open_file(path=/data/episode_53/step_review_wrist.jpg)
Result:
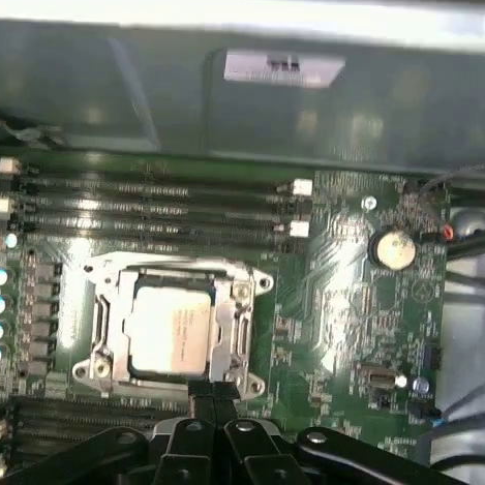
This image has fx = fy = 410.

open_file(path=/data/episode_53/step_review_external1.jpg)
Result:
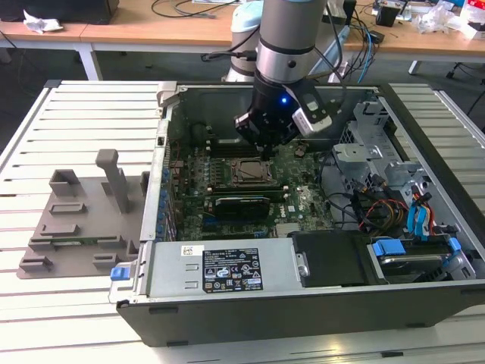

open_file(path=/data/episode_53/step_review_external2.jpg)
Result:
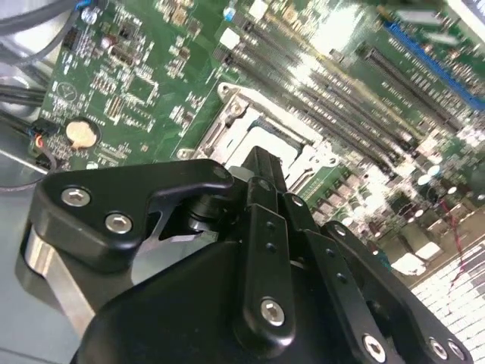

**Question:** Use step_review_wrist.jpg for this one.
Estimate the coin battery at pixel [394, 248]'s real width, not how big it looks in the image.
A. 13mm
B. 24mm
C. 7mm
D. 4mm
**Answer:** B.

